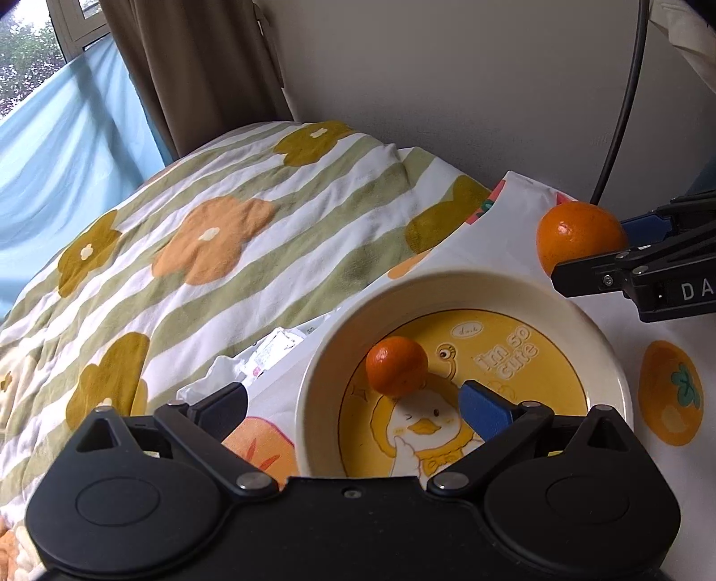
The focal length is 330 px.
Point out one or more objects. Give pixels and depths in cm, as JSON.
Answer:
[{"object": "small mandarin", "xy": [396, 365], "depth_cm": 18.7}, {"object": "white fruit-print cloth", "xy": [515, 233], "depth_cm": 28.4}, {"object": "green-striped floral quilt", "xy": [215, 250], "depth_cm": 62.6}, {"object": "cream-rimmed plate", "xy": [595, 344], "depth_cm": 17.5}]

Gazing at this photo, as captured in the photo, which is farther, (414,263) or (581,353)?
(414,263)

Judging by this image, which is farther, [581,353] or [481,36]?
[481,36]

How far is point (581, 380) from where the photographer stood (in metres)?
0.182

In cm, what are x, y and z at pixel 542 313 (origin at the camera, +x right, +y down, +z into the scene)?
(13.2, 0.3, 20.7)

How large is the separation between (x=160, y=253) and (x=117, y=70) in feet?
3.001

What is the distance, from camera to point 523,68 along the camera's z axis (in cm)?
51.3

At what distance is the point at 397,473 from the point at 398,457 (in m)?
0.010

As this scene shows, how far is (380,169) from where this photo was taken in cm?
66.4

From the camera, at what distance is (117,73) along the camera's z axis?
77.8cm

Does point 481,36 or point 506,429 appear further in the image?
point 481,36

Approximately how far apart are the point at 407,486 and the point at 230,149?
3.505ft

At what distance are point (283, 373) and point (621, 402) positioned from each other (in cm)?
24.0

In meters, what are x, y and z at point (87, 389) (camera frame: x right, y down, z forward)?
(-0.507, 0.152, 0.474)

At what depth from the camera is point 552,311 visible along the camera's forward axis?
0.200m

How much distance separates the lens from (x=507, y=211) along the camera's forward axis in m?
0.299

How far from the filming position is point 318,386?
19.4 centimetres

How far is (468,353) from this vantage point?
0.709ft
